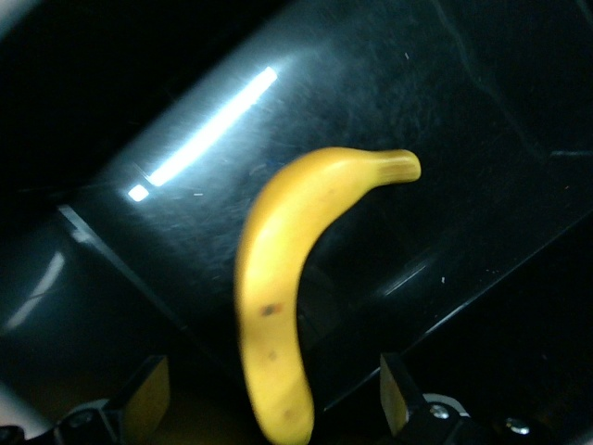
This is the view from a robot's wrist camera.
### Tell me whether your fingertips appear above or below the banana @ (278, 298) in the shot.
below

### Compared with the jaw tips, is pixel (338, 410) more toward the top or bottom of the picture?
bottom

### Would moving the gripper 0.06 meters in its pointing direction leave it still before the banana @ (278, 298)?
no

